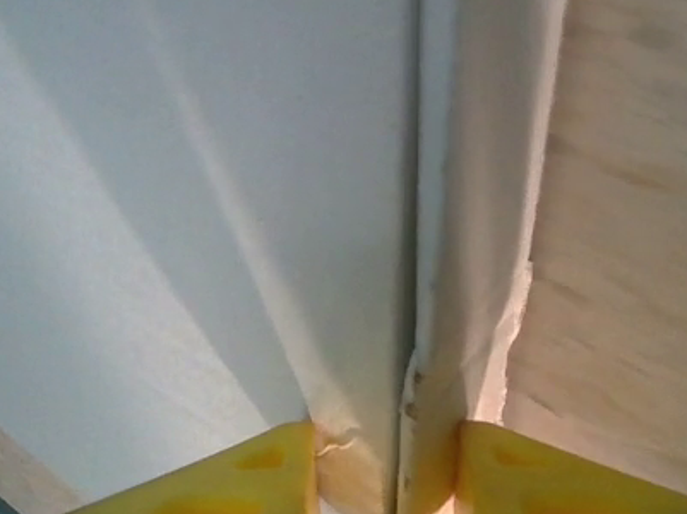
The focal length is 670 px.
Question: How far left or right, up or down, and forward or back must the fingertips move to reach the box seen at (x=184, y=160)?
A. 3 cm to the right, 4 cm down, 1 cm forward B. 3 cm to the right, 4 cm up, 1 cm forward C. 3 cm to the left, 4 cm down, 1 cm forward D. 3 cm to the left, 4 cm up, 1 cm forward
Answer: D

